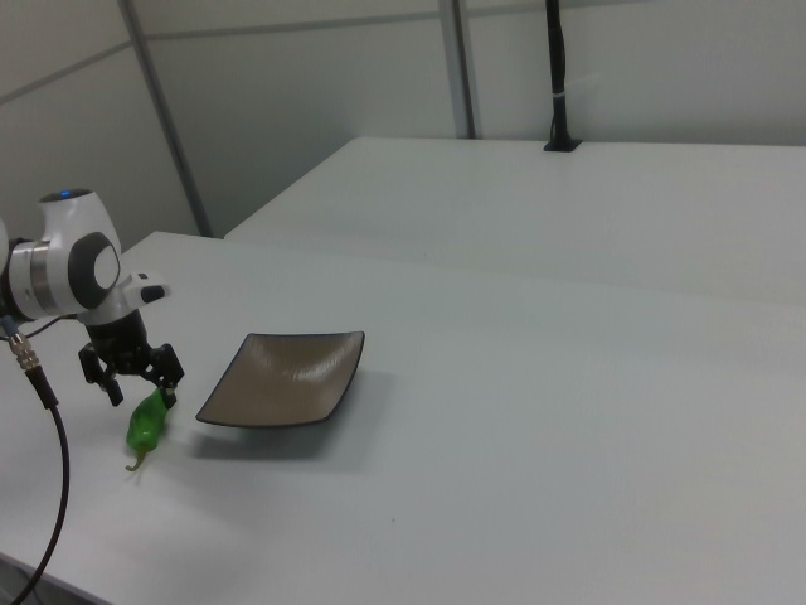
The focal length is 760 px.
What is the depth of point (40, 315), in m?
0.953
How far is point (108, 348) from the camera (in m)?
1.082
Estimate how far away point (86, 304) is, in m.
0.949
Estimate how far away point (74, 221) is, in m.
0.968
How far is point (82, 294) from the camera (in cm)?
93.6
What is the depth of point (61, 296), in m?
0.928
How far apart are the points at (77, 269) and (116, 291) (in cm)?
12.3
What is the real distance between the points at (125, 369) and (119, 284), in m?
0.153
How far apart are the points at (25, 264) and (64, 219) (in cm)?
7.6
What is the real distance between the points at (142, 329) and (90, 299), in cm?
17.1
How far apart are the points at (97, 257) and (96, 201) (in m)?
0.100
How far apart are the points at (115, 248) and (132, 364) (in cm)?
18.0
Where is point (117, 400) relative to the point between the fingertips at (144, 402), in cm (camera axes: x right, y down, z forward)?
-4.3, -0.3, 0.6
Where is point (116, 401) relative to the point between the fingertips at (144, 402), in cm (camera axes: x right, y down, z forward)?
-4.4, -0.2, 0.3
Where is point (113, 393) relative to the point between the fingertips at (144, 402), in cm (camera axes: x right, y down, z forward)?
-4.6, -1.4, -0.3
